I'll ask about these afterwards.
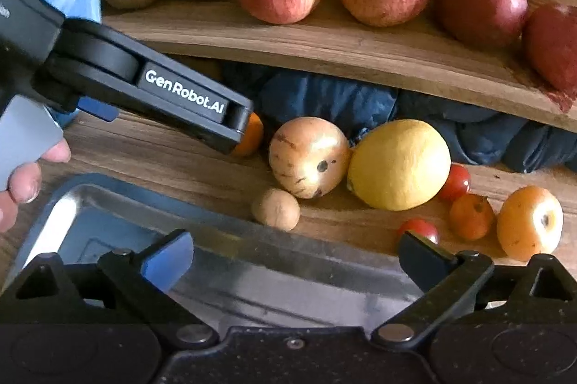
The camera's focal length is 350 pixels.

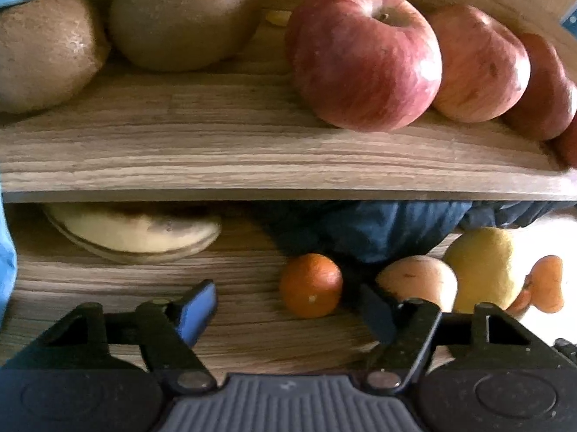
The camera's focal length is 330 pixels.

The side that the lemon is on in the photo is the right.
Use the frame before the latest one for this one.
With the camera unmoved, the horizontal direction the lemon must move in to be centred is left.
